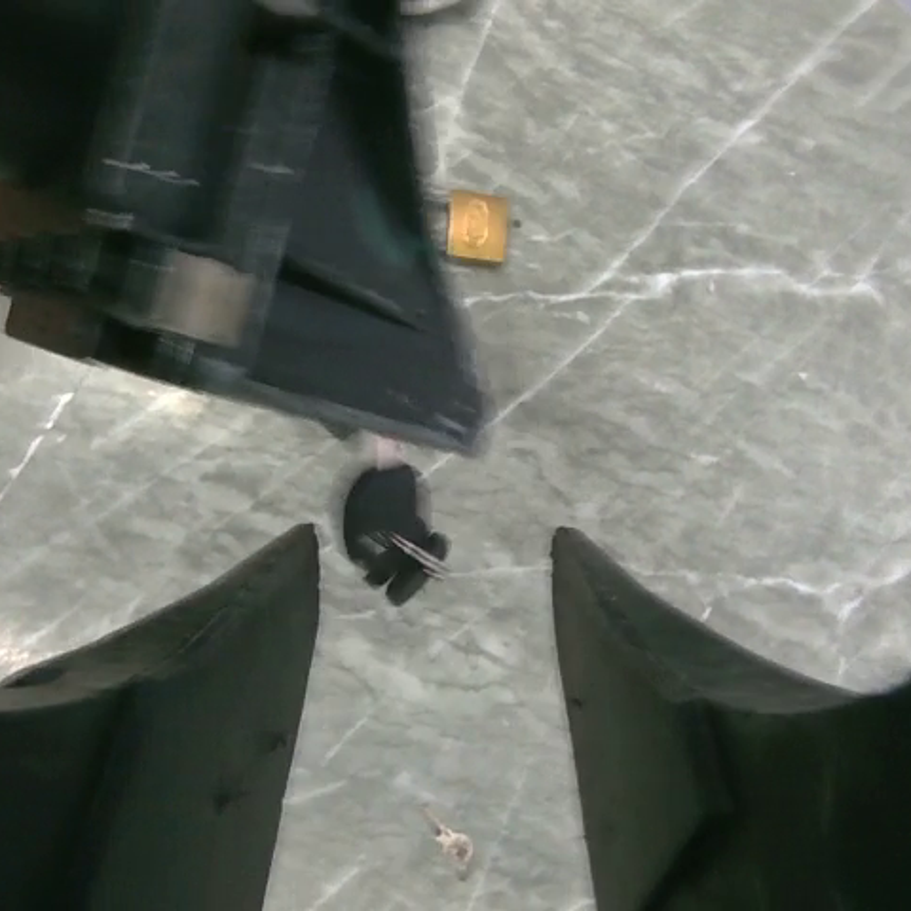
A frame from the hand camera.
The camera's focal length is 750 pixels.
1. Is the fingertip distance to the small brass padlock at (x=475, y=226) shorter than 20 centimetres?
Nope.
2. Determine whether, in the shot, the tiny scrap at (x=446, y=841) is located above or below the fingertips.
Below.
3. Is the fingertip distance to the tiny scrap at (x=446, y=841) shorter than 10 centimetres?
Nope.
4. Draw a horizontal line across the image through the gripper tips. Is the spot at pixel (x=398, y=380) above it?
Yep.
